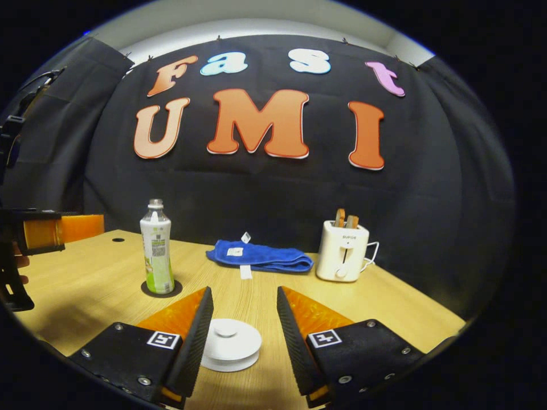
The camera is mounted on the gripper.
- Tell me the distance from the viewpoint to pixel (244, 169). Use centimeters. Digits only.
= 58.1
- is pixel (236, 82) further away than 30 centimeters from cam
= yep
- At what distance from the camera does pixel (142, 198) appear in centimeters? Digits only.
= 59.7
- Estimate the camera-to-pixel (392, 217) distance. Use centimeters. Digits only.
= 56.7
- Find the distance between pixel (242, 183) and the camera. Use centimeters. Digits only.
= 58.8
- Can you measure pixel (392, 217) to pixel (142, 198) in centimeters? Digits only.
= 97.3
